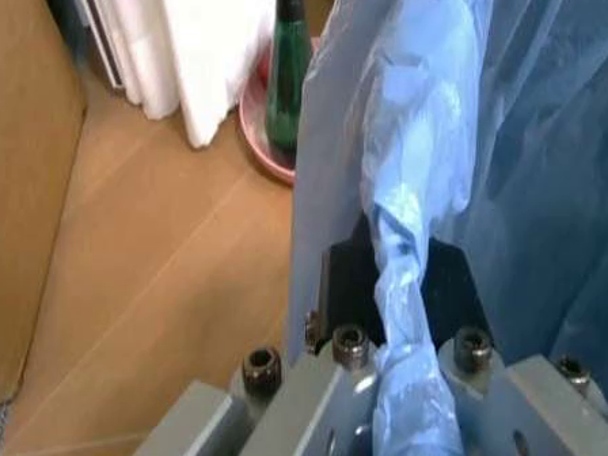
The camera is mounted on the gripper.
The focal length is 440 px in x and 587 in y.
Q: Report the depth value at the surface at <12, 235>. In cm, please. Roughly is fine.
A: 47 centimetres from the camera.
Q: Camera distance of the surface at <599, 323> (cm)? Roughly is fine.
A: Depth: 21 centimetres.
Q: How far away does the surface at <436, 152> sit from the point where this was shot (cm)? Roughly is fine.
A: The depth is 9 centimetres.
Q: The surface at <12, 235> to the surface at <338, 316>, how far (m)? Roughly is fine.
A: Estimated: 0.48 metres.
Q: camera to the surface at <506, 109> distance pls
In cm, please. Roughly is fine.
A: Depth: 19 centimetres.
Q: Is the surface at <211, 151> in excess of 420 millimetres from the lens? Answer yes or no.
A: Yes.
